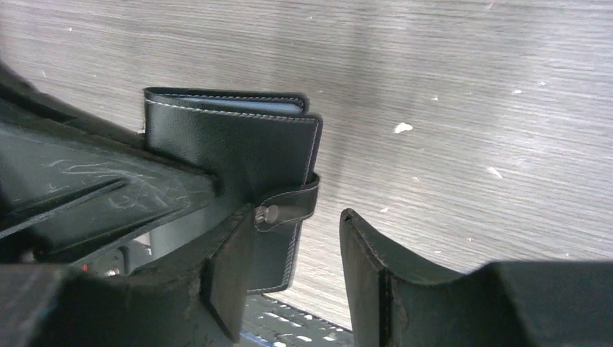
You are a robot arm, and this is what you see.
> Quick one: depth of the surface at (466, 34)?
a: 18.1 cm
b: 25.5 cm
a
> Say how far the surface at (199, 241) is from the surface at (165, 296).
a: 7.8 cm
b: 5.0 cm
b
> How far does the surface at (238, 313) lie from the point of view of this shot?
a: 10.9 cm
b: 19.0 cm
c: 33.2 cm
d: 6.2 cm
a
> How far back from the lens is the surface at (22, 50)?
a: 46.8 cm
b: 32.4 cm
b
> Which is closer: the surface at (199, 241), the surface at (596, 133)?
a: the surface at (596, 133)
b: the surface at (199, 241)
b
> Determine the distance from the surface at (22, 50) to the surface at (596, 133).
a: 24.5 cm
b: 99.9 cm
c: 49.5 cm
c
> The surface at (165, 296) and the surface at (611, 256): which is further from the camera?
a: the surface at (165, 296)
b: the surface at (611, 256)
b
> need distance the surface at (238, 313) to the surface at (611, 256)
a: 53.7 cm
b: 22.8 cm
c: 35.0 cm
b
